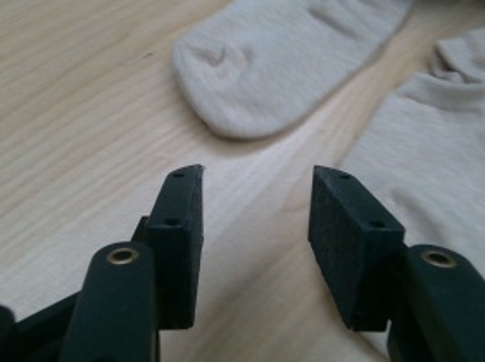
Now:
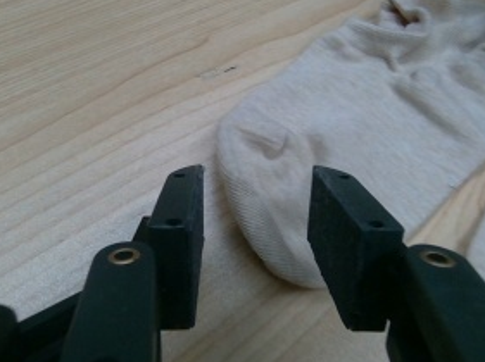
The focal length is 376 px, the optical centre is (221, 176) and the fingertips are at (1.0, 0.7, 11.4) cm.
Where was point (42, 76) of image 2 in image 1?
out of view
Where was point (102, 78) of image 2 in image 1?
[41, 78]
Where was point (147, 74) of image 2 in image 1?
[78, 70]
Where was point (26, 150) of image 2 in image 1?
out of view
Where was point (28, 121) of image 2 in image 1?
out of view
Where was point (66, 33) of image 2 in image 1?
[8, 45]
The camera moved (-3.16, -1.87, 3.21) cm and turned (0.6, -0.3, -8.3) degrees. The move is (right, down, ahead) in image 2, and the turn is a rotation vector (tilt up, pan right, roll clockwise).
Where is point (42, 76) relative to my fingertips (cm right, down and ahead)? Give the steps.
In image 1: out of view, so can't triangulate
Estimated depth ≈ 15.2 cm
Right of the camera = (x − centre x) × depth / focal length = (42 − 221) × 15.2 / 376 = -7.2 cm
Down from the camera = (y − centre y) × depth / focal length = (76 − 176) × 15.2 / 376 = -4.0 cm
Offset = (right, down, depth) − fingertips = (-7.2, -4.0, 15.2) − (1.0, 0.7, 11.4) = (-8.2, -4.7, 3.8) cm
If I closed now, would that point be between the fingertips? no
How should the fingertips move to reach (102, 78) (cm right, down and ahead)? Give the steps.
In image 1: (41, 78)
Lens distortion: small
With the camera's turn undone = (41, 78) rotated by (-0.6, 0.3, 8.3) degrees = (60, 58)
Shift in x = 60 − 102 = -42 px
Pixels from centre = 60 − 221 = -161 px
Depth = (focal length × move right − pixels from centre × move ahead) / shift = (376 × (-3.16) − (-161) × 3.21) / (-42) = (-1188.16 − (-516.81)) / (-42) = -671.35 / (-42) = 16.0 cm
Right of the camera = (x − centre x) × depth / focal length = (102 − 221) × 16.0 / 376 = -5.1 cm
Down from the camera = (y − centre y) × depth / focal length = (78 − 176) × 16.0 / 376 = -4.2 cm
Offset = (right, down, depth) − fingertips = (-5.1, -4.2, 16.0) − (1.0, 0.7, 11.4) = (-6.1, -4.9, 4.6) cm
If I closed now, would that point be between the fingertips? no
